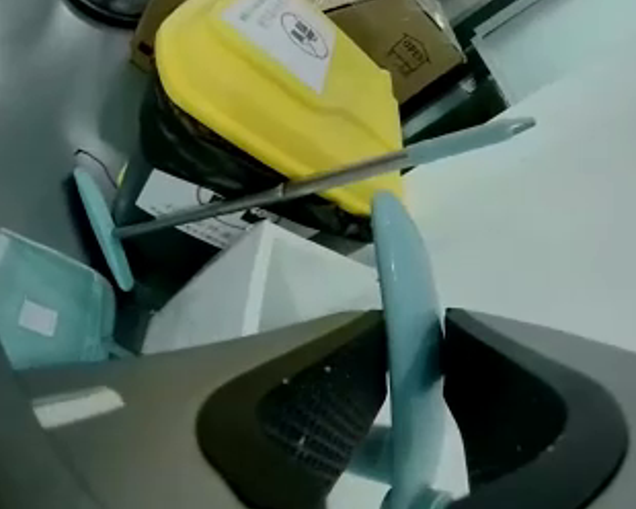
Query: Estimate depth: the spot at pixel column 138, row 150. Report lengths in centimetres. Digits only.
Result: 41.2
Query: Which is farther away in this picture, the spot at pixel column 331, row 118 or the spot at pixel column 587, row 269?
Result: spot at pixel column 331, row 118
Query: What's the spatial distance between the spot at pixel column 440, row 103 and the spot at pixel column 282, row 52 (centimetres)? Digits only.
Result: 105.6
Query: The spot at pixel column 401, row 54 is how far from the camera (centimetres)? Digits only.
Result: 63.2
